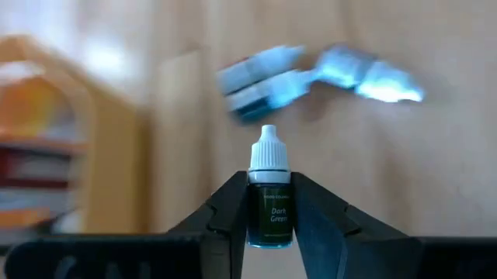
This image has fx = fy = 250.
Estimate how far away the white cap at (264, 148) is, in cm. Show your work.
Actual size: about 1.4 cm
Edges: (251, 148), (286, 148)
Size in pixels = 286 - 251 = 35 px
Distance from the camera = focal length * actual size / size in pixels = 250 * 1.4 / 35 = 10.0 cm
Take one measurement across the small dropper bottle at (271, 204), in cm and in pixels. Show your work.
Actual size: about 4.8 cm
Edges: (271, 125), (271, 247)
Size in pixels = 247 - 125 = 122 px
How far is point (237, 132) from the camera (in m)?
0.155
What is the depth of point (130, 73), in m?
0.207
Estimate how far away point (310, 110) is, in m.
0.140
